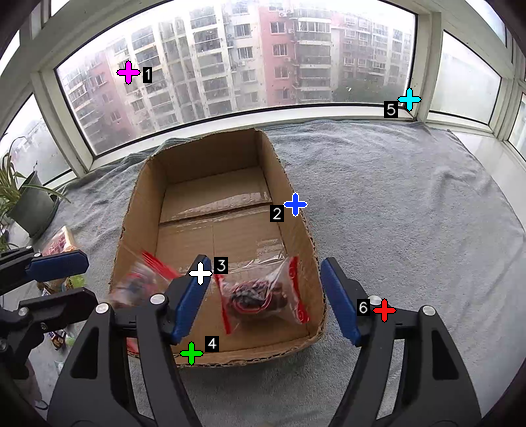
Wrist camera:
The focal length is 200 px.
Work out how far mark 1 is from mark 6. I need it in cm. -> 48.3 cm.
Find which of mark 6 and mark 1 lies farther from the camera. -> Mark 1.
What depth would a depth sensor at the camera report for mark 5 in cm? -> 36.9 cm.
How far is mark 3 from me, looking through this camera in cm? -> 9.5 cm.
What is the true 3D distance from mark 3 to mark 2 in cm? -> 10.0 cm.
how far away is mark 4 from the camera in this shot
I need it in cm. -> 14.2 cm.
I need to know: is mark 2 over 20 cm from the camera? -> No.
